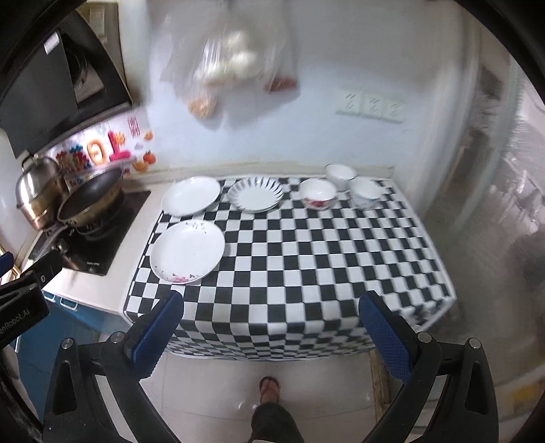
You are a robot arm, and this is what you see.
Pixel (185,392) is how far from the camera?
82.9cm.
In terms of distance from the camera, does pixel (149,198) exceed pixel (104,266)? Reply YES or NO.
YES.
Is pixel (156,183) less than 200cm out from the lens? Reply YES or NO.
YES.
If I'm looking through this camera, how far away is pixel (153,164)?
76.2cm.
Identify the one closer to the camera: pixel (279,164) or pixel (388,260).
Pixel (388,260).
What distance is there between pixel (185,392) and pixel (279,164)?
124.8cm.
